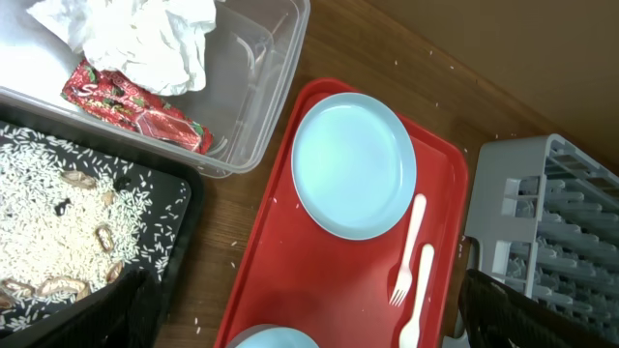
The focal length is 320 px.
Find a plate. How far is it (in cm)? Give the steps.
Position in the image: (353, 153)
Opposite edges: (353, 93), (353, 239)
Apparent size = 239 - 93 = 146 px
Physical size: about 18.4 cm
Distance = focal length * physical size / apparent size = 320 * 18.4 / 146 = 40.3 cm
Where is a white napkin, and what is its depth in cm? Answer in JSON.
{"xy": [138, 37], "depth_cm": 28.1}
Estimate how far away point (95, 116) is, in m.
0.292
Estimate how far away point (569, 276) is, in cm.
48.6
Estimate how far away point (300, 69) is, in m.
0.396
